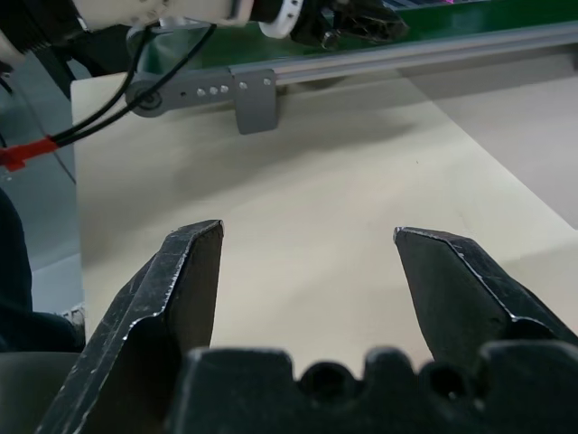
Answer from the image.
Is pixel (253, 156) nearer than 76cm to the camera or not? Yes or no?
yes

Let me know whether pixel (167, 254) is farther from the camera than 10cm. Yes or no?
no

How far off is pixel (114, 309) from pixel (101, 217), in centimeters? Reply in plain English.
Taking depth into account, pixel (101, 217) and pixel (114, 309) are 25.9cm apart.

Is pixel (367, 102) or is pixel (101, 217) the farther one from the camera? Reply in plain English.
Comparing pixel (101, 217) and pixel (367, 102), the more distant object is pixel (367, 102).

Based on this photo, what's the distance between pixel (498, 174) and pixel (74, 28), in centimeters? Reply in plain English.
The estimated distance from pixel (74, 28) to pixel (498, 174) is 34.9cm.

how about pixel (498, 174), is it farther than 50cm from the camera
Yes or no?
no

Determine whether pixel (114, 309) is located at a distance greater than 3.4cm from the camera. Yes or no?
yes

What's the range from the camera to pixel (74, 28), in centimeters? Reply in plain English.
In this image, the depth of pixel (74, 28) is roughly 21.8cm.

